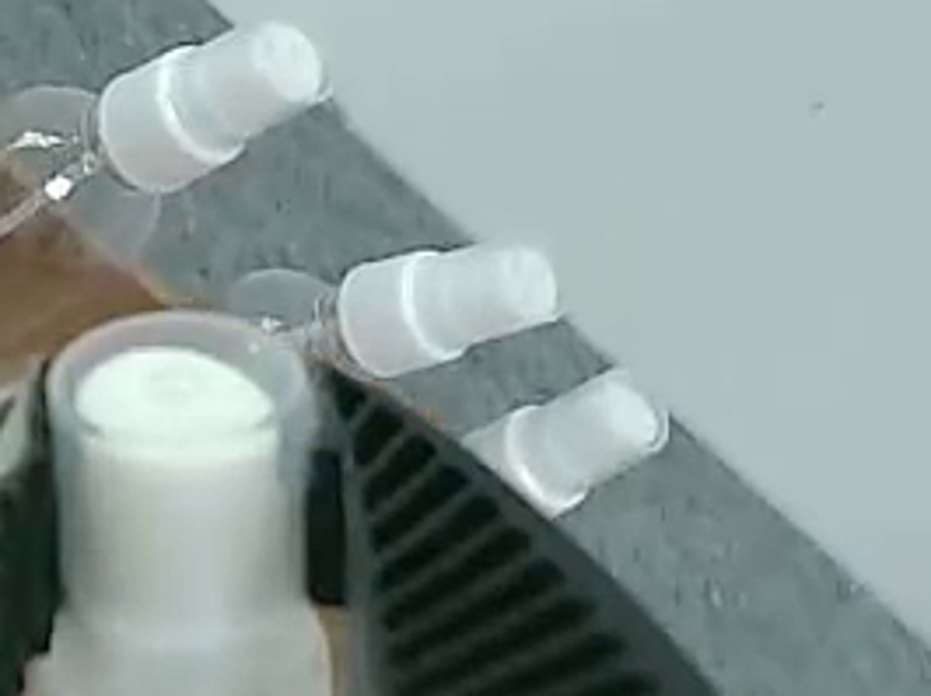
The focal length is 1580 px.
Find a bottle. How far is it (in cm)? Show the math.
Location: (404, 313)
Edge pixels: (386, 262), (401, 373)
Size in the image = √((401 - 386)² + (373 - 262)²) = 112 px
True size ≈ 2.2 cm
Distance = focal length · true size / size in the image = 1580 · 2.2 / 112 = 31.0 cm
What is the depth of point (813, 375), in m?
0.639
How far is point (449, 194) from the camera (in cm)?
59.0
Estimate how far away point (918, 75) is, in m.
0.526
